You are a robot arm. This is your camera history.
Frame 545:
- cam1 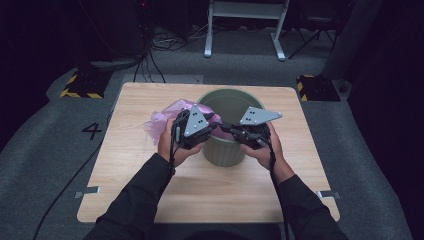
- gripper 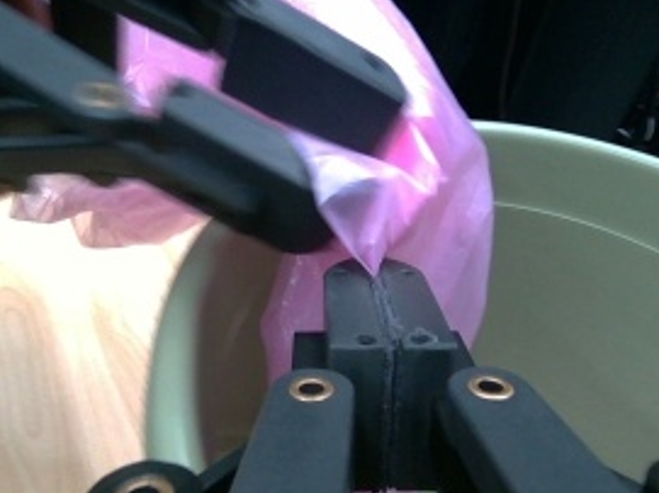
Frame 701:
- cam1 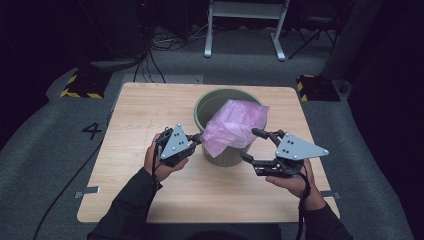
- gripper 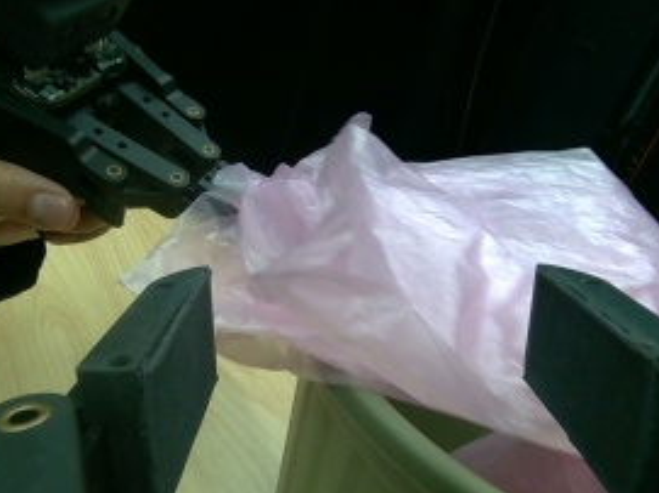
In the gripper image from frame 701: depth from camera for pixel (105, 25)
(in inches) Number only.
8.4
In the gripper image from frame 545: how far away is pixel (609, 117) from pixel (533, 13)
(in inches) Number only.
14.4
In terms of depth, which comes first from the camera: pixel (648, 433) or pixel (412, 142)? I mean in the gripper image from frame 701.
pixel (648, 433)
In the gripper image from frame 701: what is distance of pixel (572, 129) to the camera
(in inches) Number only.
61.8
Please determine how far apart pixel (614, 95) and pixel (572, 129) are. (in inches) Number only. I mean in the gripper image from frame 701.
5.4
